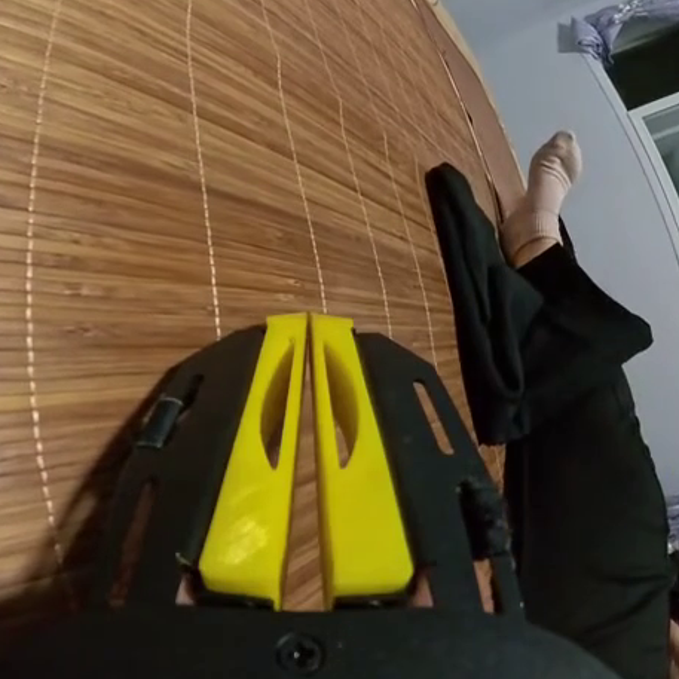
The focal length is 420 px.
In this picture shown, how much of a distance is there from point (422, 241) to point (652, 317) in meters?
3.241

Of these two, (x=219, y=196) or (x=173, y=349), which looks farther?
(x=219, y=196)

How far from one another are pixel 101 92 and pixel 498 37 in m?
4.491

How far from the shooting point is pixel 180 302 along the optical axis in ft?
0.697

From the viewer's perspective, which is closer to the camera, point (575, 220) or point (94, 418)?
point (94, 418)

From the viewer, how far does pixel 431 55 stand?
1.071 metres

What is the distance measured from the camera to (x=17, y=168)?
0.144m

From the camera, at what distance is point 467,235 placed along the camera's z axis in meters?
0.586

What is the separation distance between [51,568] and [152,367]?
0.103 metres

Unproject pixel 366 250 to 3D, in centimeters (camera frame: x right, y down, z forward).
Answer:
(2.7, -8.8, 40.8)

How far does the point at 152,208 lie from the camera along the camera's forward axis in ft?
0.677

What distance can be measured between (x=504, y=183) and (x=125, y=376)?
1534mm

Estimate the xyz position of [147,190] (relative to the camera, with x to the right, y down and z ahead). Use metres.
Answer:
(-0.105, -0.082, 0.206)

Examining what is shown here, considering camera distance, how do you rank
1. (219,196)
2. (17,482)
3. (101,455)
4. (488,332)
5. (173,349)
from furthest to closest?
(488,332) > (219,196) > (173,349) > (101,455) > (17,482)

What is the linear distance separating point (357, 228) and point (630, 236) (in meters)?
3.500

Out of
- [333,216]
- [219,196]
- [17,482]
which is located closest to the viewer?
[17,482]

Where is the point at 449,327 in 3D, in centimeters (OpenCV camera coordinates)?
(14.7, -1.6, 55.2)

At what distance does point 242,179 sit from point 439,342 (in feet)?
1.064

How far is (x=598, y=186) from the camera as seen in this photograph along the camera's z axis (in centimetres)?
299.9

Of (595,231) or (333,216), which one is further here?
(595,231)

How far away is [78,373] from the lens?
0.157 m

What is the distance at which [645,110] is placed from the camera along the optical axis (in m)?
2.791

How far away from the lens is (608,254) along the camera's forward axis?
2.981m
